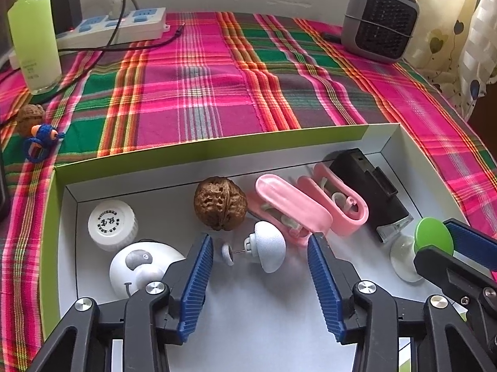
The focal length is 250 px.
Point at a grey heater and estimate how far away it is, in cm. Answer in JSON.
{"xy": [380, 14], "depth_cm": 28.0}
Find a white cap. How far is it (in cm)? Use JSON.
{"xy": [111, 221], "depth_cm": 10.8}
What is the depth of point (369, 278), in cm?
13.2
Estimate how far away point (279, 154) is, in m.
0.156
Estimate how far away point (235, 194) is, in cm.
12.8
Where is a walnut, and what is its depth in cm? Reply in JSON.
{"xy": [219, 203], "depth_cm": 12.2}
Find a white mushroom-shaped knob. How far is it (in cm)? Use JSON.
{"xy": [269, 251], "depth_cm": 11.3}
